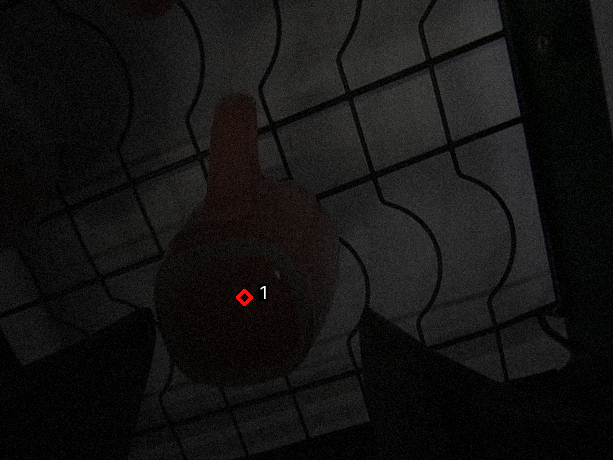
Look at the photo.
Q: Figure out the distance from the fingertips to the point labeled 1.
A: 1.3 inches
